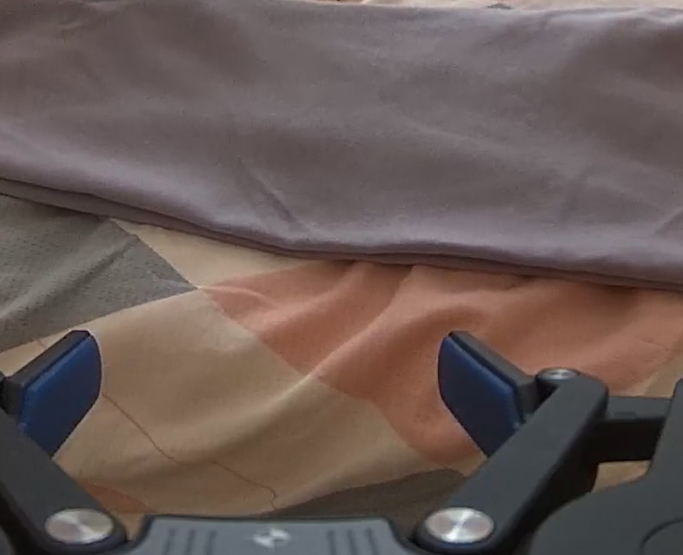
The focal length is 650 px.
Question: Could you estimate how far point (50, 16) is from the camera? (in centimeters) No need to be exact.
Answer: around 30 centimeters

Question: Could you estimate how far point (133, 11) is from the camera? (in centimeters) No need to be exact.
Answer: around 31 centimeters

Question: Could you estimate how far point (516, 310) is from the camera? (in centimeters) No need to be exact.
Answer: around 24 centimeters

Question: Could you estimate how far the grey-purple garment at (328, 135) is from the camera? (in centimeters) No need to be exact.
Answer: around 28 centimeters

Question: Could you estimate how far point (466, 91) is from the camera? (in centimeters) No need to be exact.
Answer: around 29 centimeters

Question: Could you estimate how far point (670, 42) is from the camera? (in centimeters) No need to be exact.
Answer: around 30 centimeters

